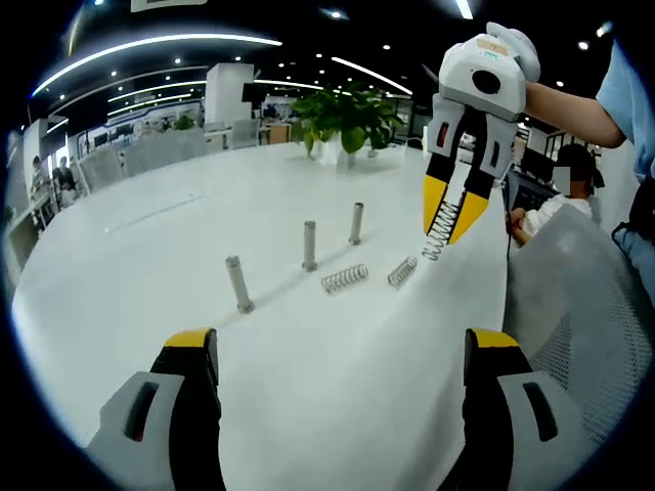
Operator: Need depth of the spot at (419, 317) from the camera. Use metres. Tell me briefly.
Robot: Seen from the camera, the spot at (419, 317) lies at a depth of 0.199 m.
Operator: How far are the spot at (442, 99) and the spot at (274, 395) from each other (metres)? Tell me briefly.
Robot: The Euclidean distance from the spot at (442, 99) to the spot at (274, 395) measures 0.279 m.
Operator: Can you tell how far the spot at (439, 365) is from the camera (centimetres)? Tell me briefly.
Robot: The spot at (439, 365) has a depth from the camera of 15.0 cm.
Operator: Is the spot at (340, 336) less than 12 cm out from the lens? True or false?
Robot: false
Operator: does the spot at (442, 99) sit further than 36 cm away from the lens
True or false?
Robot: false
